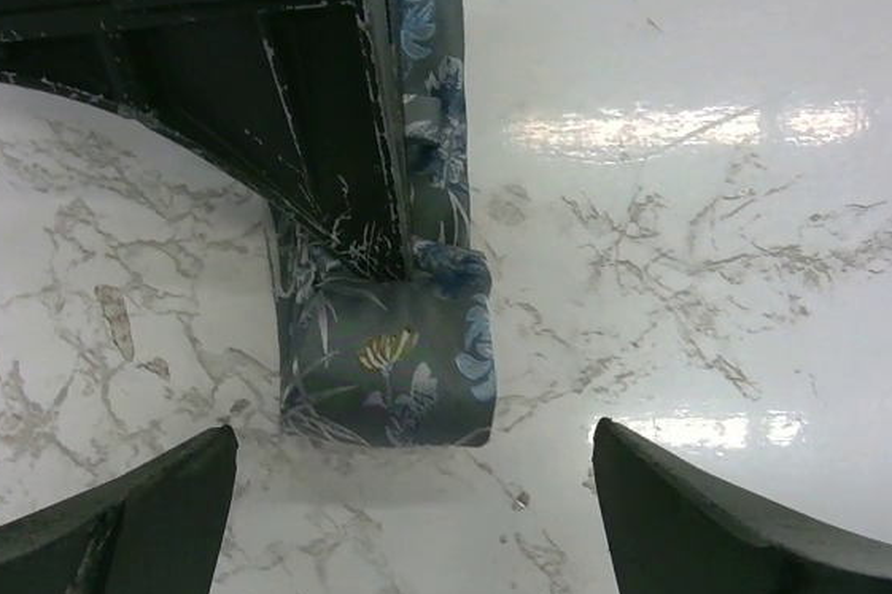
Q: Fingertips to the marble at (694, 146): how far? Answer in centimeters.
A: 12.7 cm.
